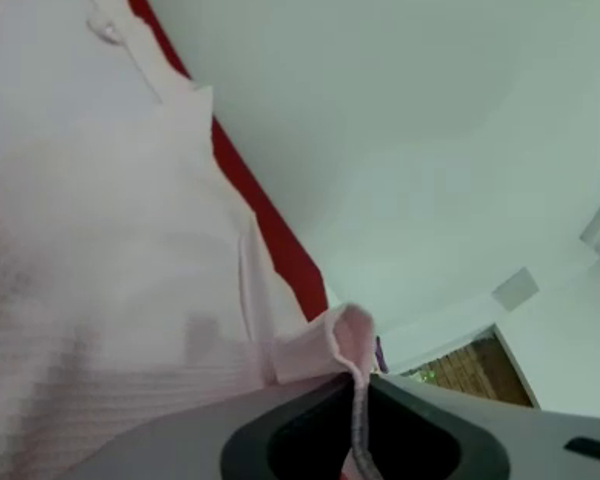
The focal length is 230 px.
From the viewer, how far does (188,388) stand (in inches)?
4.04

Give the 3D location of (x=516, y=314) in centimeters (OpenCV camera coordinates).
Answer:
(109.9, 37.8, 83.4)

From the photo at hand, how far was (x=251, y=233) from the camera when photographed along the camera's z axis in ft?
0.809

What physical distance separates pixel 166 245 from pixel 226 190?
110 millimetres

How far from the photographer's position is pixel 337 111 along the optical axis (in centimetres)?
31.6

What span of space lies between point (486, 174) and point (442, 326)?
0.862m

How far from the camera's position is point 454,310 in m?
0.977

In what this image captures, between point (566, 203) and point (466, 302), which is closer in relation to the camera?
point (566, 203)

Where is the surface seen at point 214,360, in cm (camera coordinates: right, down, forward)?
(-5.3, 7.0, 12.8)

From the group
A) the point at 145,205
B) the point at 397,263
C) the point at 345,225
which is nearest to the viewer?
the point at 145,205

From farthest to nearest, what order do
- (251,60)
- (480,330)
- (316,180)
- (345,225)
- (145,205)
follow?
(480,330) → (345,225) → (316,180) → (251,60) → (145,205)

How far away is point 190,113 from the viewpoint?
189mm

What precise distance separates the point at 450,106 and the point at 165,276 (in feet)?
1.434

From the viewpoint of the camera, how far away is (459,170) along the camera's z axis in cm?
40.1

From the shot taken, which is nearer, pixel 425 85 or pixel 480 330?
pixel 425 85

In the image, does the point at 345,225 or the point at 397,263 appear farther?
the point at 397,263

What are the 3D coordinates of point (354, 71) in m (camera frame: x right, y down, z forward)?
(0.063, -0.230, 0.276)

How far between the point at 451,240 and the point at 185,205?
65.1cm

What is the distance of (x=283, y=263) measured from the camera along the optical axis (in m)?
0.352

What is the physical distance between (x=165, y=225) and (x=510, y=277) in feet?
4.460

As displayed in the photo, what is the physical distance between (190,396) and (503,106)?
57.2 cm

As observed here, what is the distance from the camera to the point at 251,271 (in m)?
0.219

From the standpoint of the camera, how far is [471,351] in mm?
979
